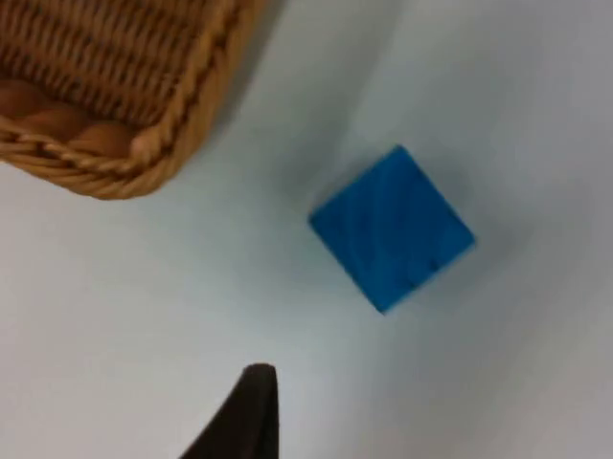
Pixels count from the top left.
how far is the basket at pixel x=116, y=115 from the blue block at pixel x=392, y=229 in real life Approximately 14 cm.
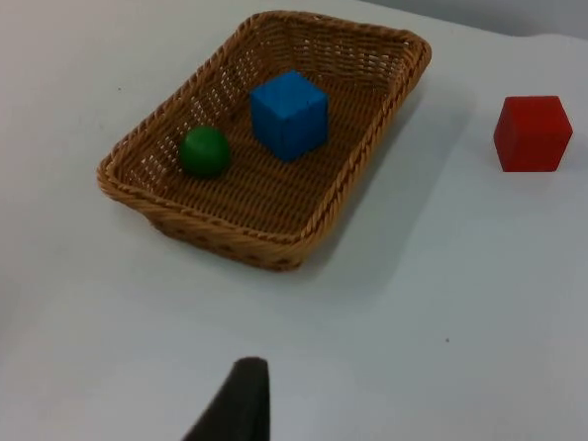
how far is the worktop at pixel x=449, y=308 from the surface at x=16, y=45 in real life Approximately 56 cm.
